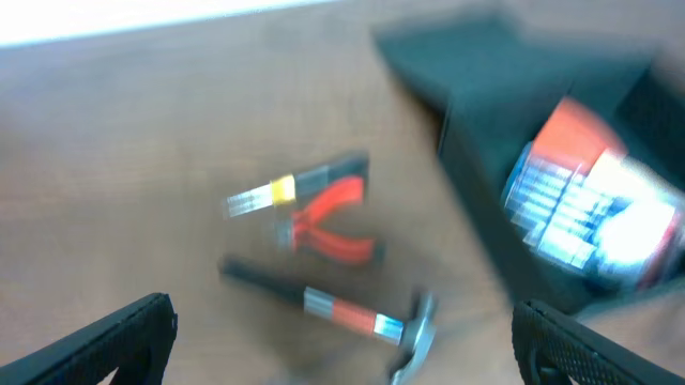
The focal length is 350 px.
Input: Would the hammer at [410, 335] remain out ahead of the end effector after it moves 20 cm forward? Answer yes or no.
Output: No
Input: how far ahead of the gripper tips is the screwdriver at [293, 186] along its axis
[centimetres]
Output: Approximately 23.7 cm
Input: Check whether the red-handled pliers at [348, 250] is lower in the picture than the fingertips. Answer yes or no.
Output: No
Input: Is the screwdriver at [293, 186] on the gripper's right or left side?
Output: Left
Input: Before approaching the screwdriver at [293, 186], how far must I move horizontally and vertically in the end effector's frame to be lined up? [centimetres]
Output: Left by 5.0 cm / down by 7.2 cm
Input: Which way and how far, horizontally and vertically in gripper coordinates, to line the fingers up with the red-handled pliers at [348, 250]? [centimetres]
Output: Right by 0.3 cm / down by 10.6 cm
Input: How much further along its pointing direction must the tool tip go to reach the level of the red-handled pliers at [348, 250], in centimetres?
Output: Approximately 17.8 cm
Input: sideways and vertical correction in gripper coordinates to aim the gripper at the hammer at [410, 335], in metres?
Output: Right by 0.047 m / down by 0.129 m
